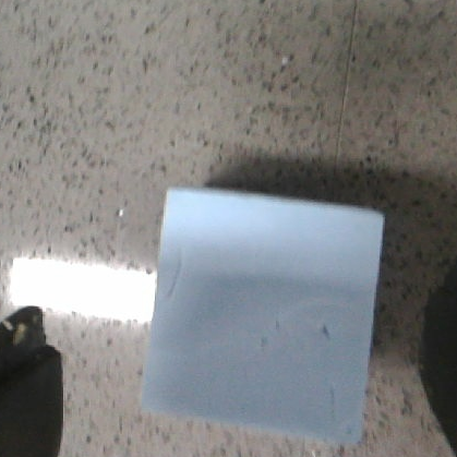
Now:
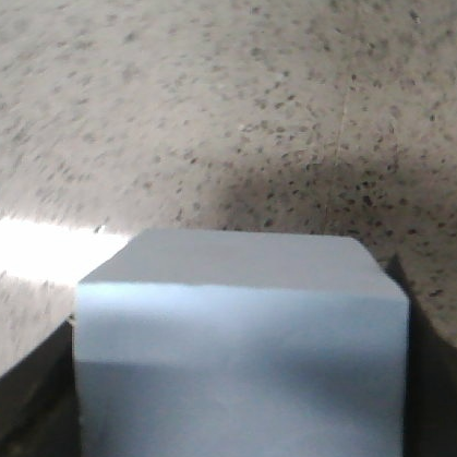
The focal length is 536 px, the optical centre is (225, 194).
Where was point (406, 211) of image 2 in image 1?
[408, 183]
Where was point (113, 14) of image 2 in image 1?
[134, 9]
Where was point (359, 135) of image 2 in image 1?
[360, 113]
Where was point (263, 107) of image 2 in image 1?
[269, 90]
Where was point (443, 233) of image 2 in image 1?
[445, 204]
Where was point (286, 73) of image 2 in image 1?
[290, 57]
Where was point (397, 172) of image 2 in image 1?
[398, 147]
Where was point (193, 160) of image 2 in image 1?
[205, 143]
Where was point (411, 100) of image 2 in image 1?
[409, 79]
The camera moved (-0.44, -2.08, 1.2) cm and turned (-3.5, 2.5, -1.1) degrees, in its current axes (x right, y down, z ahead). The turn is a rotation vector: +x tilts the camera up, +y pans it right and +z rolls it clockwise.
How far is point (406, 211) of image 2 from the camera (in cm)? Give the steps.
Match in image 1: (408, 183)
Lens distortion: small
Corrected for the turn = (408, 183) rotated by (3.5, -2.5, 1.1) degrees = (383, 154)
Parallax in y = 154 - 211 = -57 px
Pixels from centre = 154 - 194 = -40 px
Depth = (focal length * move down - pixels from centre * move ahead) / parallax = (536 * (-2.08) - (-40) * 1.2) / (-57) = (-1114.88 - (-48)) / (-57) = -1066.88 / (-57) = 18.7 cm
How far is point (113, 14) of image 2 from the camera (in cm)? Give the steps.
Match in image 1: (134, 9)
Lens distortion: small
Corrected for the turn = (134, 9) rotated by (3.5, -2.5, 1.1) degrees = (111, -32)
Parallax in y = -32 - 14 = -46 px
Pixels from centre = -32 - 194 = -226 px
Depth = (focal length * move down - pixels from centre * move ahead) / parallax = (536 * (-2.08) - (-226) * 1.2) / (-46) = (-1114.88 - (-271.2)) / (-46) = -843.68 / (-46) = 18.3 cm
